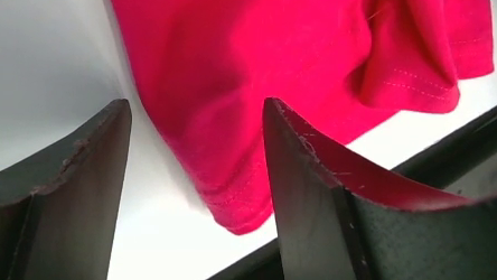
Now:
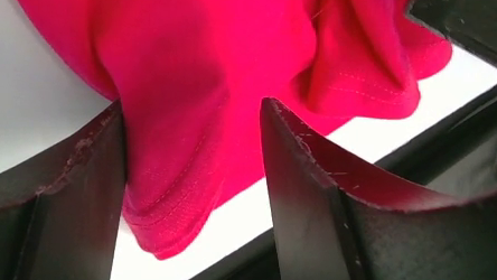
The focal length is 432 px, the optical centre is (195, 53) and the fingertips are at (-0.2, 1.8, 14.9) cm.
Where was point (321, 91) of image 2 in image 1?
[375, 86]
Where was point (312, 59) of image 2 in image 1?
[366, 58]
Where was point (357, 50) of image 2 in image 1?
[410, 48]
